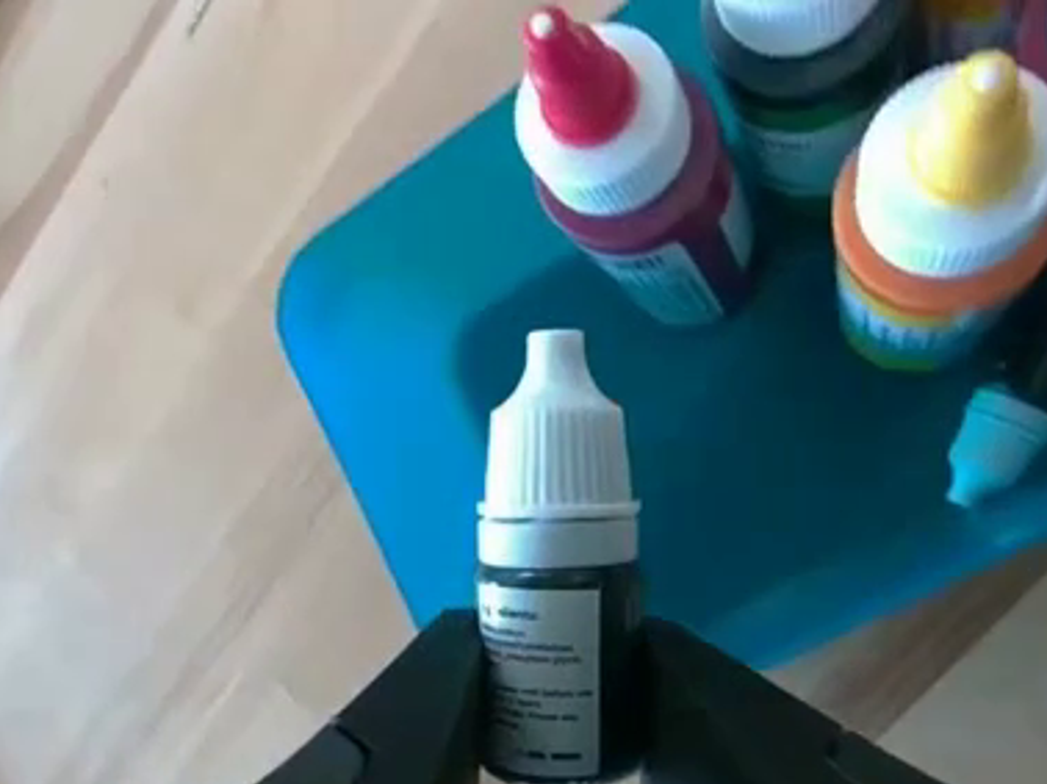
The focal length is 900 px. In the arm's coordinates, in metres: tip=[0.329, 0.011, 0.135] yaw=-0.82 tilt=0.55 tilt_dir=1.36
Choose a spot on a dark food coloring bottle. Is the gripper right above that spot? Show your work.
Dark food coloring bottle: pixel (558, 599)
Going straight down, the gripper lands at: (573, 663)
Offset right in the picture ≈ 0.003 m
Offset up in the picture ≈ 0.008 m
Picture right, in the arm's axes = (cos(yaw), sin(yaw)) = (cos(-0.82), sin(-0.82)) = (0.682, -0.731)
Picture up, in the arm's axes = (-sin(yaw), cos(yaw)) = (0.731, 0.682)
Move = offset right × picture right + offset up × picture up = 0.003 × (0.682, -0.731) + 0.008 × (0.731, 0.682) = (0.008, 0.003) m
Target = tip + move = (0.329, 0.011) + (0.008, 0.003) = (0.337, 0.014) m
Length of the move = √(0.008² + 0.003²) = 0.009 m
Lined up (within 0.02 m)? 0.009 < 0.02, so yes
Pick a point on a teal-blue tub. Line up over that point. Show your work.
Teal-blue tub: pixel (427, 331)
Going straight down, the gripper lands at: (573, 663)
Offset right in the picture ≈ -0.048 m
Offset up in the picture ≈ 0.065 m
Picture right, in the arm's axes = (cos(yaw), sin(yaw)) = (cos(-0.82), sin(-0.82)) = (0.682, -0.731)
Picture up, in the arm's axes = (-sin(yaw), cos(yaw)) = (0.731, 0.682)
Move = offset right × picture right + offset up × picture up = -0.048 × (0.682, -0.731) + 0.065 × (0.731, 0.682) = (0.015, 0.079) m
Target = tip + move = (0.329, 0.011) + (0.015, 0.079) = (0.344, 0.090) m
Length of the move = √(0.015² + 0.079²) = 0.080 m
Lined up already (within 0.02 m)? 0.080 ≥ 0.02, so no
